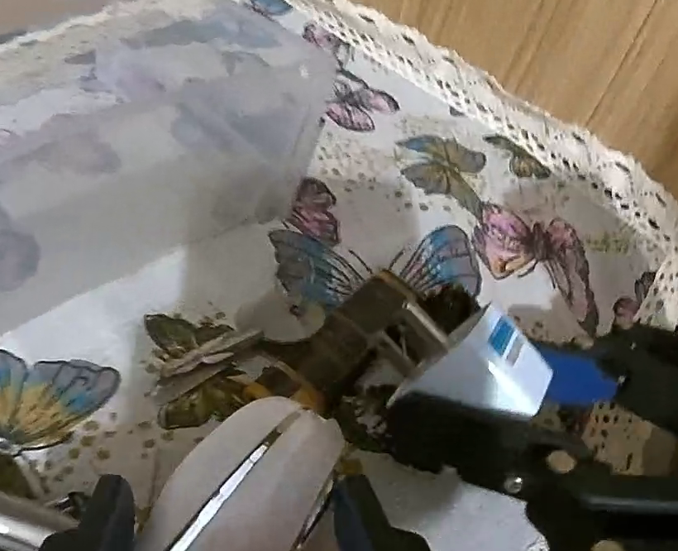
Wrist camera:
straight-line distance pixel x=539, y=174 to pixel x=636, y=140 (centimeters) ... 6.5
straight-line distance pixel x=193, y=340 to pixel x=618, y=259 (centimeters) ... 22.5
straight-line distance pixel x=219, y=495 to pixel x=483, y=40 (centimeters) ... 28.2
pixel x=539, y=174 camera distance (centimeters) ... 28.1
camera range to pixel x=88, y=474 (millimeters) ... 120
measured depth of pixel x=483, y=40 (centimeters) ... 27.5
